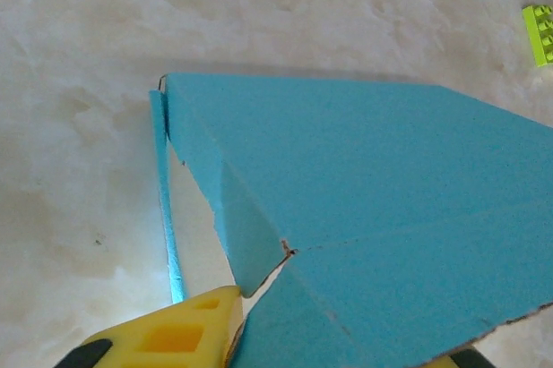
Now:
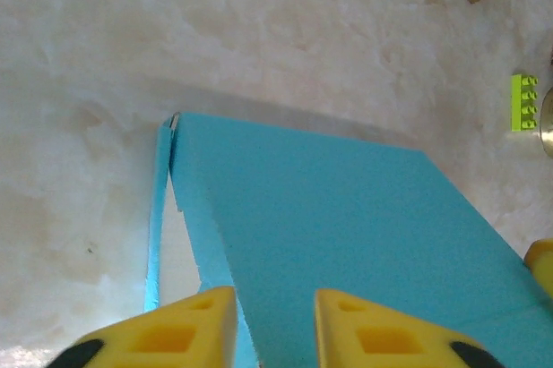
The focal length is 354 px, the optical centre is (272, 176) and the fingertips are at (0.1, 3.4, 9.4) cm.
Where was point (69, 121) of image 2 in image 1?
[55, 109]
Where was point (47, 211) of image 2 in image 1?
[46, 205]
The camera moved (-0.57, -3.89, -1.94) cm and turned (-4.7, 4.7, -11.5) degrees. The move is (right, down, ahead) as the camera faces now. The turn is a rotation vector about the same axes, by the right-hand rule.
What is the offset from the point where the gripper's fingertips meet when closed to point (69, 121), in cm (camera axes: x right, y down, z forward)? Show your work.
Match in image 1: (55, 109)
Lens distortion: small
With the camera's turn undone = (55, 109) rotated by (4.7, -4.7, 11.5) degrees = (29, 25)
Disparity in y = 25 − 121 = -96 px
Pixels from centre = 25 − 176 = -151 px
Depth = (focal length × move down − pixels from centre × move ahead) ÷ disparity = (354 × (-3.89) − (-151) × (-1.94)) ÷ (-96) = (-1377.06 − 292.94) ÷ (-96) = -1670 ÷ (-96) = 17.4 cm
Right of the camera ≈ -10.1 cm
Down from the camera ≈ -2.8 cm
From the fingertips = (right, down, depth) − fingertips = (-10.1, -2.8, 17.4) − (0.1, 3.4, 9.4) = (-10.2, -6.2, 8.0) cm
Is that point where the fingertips would close? no
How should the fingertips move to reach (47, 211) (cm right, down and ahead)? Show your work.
Match in image 1: (46, 205)
Lens distortion: small
With the camera's turn undone = (46, 205) rotated by (4.7, -4.7, 11.5) degrees = (4, 126)
Disparity in y = 126 − 211 = -85 px
Pixels from centre = 126 − 176 = -50 px
Depth = (focal length × move down − pixels from centre × move ahead) ÷ disparity = (354 × (-3.89) − (-50) × (-1.94)) ÷ (-85) = (-1377.06 − 97) ÷ (-85) = -1474.06 ÷ (-85) = 17.3 cm
Right of the camera = (x − centre x) × depth ÷ focal length = (47 − 272) × 17.3 ÷ 354 = -11.0 cm
Down from the camera = (y − centre y) × depth ÷ focal length = (211 − 176) × 17.3 ÷ 354 = 1.7 cm
From the fingertips = (right, down, depth) − fingertips = (-11.0, 1.7, 17.3) − (0.1, 3.4, 9.4) = (-11.1, -1.7, 7.9) cm
Is that point where the fingertips would close? no
